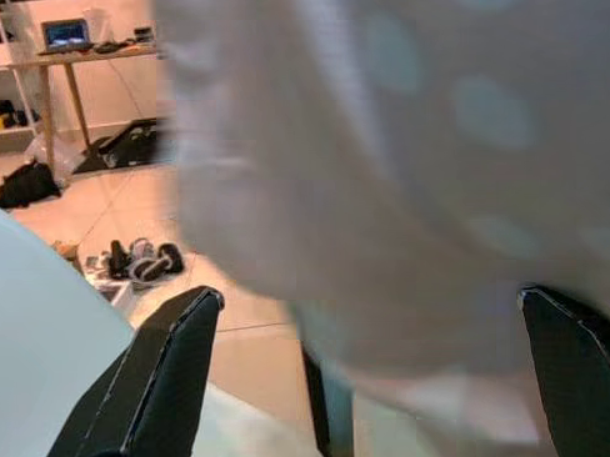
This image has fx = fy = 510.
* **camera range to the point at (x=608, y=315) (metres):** 0.088
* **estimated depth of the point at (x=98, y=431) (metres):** 0.072
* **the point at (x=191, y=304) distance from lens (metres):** 0.106
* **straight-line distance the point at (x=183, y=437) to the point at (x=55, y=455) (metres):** 0.020
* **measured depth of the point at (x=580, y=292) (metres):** 0.086
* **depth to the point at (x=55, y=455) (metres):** 0.073
